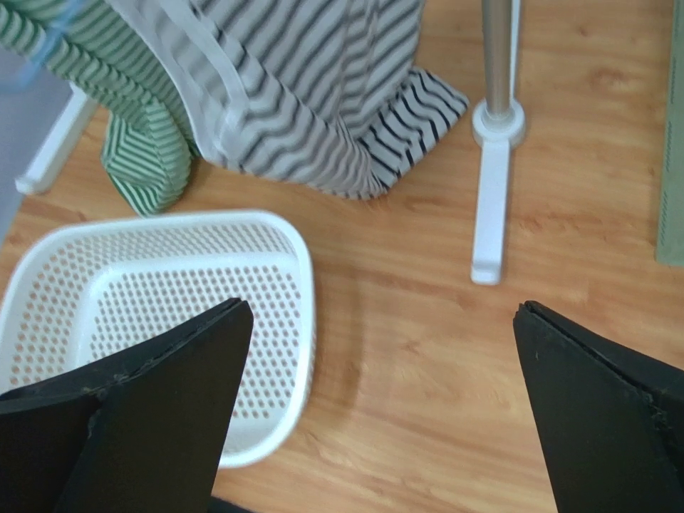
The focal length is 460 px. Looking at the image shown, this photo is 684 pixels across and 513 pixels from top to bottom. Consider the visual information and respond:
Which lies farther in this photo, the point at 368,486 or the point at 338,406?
the point at 338,406

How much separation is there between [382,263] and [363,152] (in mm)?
142

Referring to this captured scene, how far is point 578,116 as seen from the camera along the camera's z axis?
49.5 cm

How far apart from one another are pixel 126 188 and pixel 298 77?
1.282 feet

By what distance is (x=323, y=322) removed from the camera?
51.4 cm

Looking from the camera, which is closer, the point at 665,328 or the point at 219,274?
the point at 665,328

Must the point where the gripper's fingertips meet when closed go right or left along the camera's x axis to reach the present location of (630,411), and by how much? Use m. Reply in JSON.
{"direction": "right", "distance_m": 0.037}

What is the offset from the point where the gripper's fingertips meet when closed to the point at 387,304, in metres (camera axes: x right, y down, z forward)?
(0.039, 0.036, 0.349)

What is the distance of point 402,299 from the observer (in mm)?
495

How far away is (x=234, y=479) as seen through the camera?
1.617ft

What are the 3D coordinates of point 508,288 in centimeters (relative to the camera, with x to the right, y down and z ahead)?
(17.4, 3.3, 46.6)

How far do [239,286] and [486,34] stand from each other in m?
0.373

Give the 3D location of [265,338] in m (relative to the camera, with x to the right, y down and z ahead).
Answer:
(-0.084, 0.092, 0.523)

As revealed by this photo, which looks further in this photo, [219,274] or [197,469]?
[219,274]

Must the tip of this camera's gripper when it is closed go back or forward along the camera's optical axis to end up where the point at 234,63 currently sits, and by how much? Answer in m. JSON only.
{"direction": "forward", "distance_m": 0.110}

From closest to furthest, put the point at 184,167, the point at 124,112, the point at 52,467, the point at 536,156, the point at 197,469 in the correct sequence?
the point at 52,467 < the point at 197,469 < the point at 536,156 < the point at 124,112 < the point at 184,167

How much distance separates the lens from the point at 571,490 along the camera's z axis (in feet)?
0.326

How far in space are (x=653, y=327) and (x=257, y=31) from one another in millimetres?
429

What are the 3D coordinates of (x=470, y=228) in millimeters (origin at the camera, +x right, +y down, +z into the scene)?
(142, -31, 495)

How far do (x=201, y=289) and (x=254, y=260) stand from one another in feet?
0.248

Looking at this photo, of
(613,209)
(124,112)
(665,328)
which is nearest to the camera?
(665,328)

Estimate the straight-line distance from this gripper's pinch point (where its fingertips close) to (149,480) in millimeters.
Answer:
80

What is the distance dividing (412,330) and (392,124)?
231 millimetres

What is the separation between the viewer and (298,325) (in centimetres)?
51.6

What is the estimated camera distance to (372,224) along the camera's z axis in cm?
53.1

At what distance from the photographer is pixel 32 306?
0.552 metres

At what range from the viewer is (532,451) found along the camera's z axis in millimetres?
418
